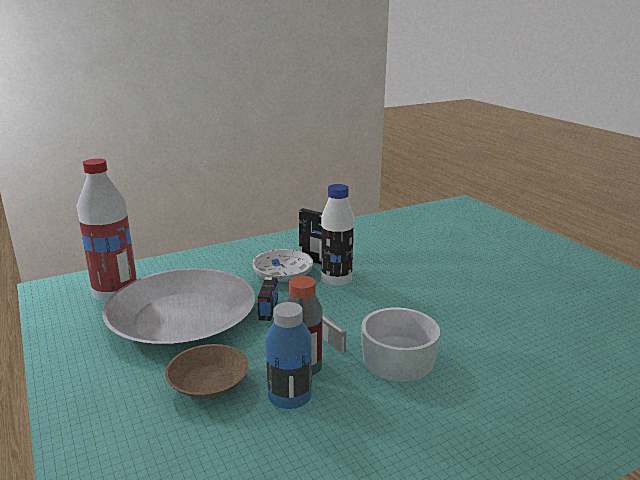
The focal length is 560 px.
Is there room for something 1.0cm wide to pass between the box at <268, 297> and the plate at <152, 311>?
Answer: no
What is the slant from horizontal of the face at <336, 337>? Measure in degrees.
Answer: approximately 90°
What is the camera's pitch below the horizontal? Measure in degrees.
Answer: approximately 24°
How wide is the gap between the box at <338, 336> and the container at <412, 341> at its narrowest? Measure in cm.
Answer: approximately 1.9cm
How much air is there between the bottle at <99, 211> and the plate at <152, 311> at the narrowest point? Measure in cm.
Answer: approximately 0.7cm
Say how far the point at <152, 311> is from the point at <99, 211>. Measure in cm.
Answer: approximately 15.5cm
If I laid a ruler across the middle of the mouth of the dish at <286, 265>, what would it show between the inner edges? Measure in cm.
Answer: approximately 9.1cm
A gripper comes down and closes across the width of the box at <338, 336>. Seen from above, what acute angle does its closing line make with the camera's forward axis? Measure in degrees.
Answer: approximately 55°
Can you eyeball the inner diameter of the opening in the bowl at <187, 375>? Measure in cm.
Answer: approximately 8.7cm
